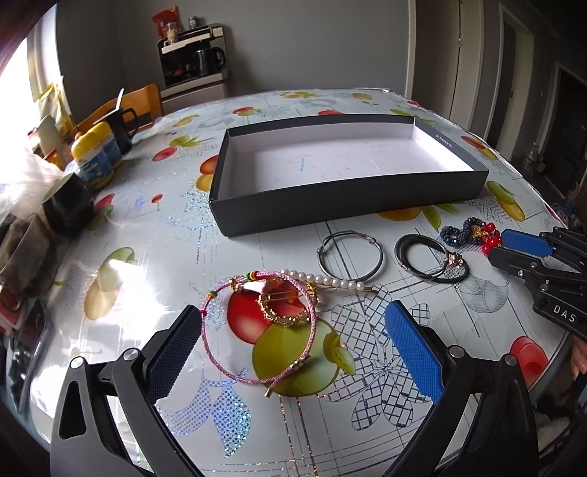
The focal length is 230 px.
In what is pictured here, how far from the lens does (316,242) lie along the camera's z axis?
179 mm

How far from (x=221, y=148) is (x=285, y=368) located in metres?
0.219

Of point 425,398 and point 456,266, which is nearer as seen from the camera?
point 425,398

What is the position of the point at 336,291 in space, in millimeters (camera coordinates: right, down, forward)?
(29, 33, 149)

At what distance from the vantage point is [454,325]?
4.71 inches

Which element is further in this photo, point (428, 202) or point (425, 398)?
point (428, 202)

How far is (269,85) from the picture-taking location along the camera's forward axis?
118.2 centimetres

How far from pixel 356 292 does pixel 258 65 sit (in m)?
1.482

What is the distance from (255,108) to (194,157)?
25.1 cm

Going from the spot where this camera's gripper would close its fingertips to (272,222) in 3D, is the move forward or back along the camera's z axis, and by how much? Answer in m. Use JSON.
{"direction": "forward", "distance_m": 0.053}

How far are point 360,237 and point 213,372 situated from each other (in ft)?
0.484

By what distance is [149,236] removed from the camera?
20.0 cm

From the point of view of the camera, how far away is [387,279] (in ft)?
0.497

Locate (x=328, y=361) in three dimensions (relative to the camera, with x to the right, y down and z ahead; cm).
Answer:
(2.0, 6.9, 11.8)

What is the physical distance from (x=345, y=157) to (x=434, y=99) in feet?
7.516

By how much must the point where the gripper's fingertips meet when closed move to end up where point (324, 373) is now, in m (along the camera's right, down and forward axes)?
(0.018, 0.040, -0.018)

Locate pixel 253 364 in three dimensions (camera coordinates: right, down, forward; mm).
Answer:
(-24, 72, 119)

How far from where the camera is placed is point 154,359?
64mm

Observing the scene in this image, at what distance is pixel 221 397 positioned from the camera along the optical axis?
0.343 feet

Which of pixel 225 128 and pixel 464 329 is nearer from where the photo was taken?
pixel 464 329

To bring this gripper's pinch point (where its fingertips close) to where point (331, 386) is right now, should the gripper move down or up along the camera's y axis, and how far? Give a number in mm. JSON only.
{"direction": "down", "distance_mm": 46}

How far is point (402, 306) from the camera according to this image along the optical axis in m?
0.098

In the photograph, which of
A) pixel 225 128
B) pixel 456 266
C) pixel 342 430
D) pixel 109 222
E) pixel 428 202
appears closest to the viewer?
pixel 342 430

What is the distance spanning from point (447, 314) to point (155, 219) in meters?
0.289

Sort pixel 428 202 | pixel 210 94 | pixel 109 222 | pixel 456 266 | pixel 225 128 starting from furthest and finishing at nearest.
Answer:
pixel 210 94
pixel 225 128
pixel 109 222
pixel 428 202
pixel 456 266

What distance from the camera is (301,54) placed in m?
1.052

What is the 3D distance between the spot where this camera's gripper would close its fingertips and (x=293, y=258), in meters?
0.046
